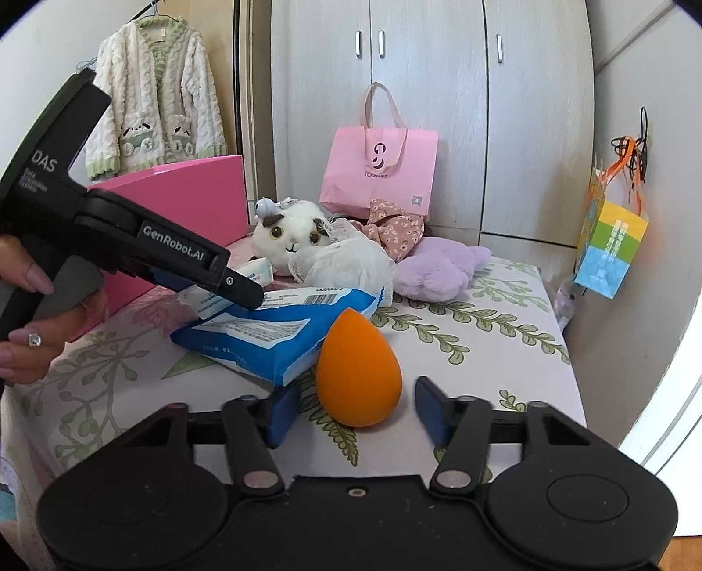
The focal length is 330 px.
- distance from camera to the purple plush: 23.7 cm
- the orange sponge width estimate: 3.9 cm
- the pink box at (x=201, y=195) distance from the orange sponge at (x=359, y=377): 30.3 cm
